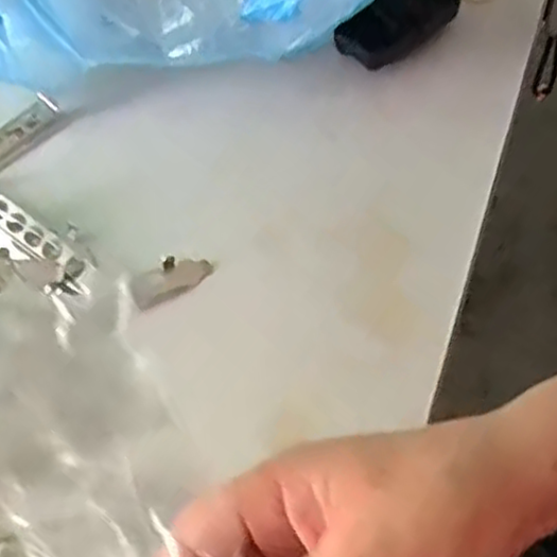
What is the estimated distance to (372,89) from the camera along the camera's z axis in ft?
1.921

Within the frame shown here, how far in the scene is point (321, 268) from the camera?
473 millimetres

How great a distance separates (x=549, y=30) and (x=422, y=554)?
654 millimetres

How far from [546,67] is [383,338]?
505 millimetres

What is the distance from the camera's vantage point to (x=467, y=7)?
0.618 meters

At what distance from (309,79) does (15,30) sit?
8.34 inches

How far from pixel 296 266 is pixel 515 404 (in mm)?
218

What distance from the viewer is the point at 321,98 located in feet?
1.887

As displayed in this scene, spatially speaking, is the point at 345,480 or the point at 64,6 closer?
the point at 345,480

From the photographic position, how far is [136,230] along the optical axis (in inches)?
20.05

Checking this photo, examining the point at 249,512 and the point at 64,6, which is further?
the point at 64,6

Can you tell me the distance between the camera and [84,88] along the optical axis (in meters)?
0.568

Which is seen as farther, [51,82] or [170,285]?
[51,82]

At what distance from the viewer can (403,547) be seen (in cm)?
23.4

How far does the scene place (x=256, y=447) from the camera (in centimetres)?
40.9

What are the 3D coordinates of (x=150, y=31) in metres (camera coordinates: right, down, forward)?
(-0.096, -0.188, 0.587)

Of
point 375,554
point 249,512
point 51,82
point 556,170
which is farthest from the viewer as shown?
point 556,170

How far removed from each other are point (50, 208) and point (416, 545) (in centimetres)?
37.6

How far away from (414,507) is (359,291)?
228mm

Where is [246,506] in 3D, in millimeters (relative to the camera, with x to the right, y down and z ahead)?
(-11, 81, 268)

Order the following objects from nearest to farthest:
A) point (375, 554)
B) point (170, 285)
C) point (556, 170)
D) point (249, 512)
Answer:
1. point (375, 554)
2. point (249, 512)
3. point (170, 285)
4. point (556, 170)

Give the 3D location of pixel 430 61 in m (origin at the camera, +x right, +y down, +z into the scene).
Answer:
(0.122, -0.173, 0.595)

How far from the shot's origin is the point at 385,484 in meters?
0.249
